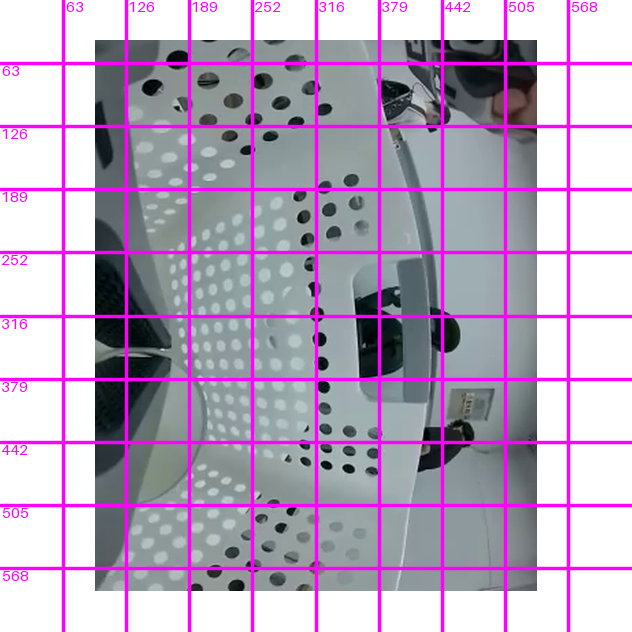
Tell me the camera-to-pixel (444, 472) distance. 1.98 m
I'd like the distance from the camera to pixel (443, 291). 2.19 m
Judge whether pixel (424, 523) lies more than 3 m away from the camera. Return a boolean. False
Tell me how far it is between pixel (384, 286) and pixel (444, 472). 2.39 m
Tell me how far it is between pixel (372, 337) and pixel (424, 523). 1.99 m
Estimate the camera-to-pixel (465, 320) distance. 2.15 m
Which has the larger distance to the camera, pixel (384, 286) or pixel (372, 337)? Pixel (384, 286)
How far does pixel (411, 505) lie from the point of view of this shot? 1.63 m
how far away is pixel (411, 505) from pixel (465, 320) 2.08 m
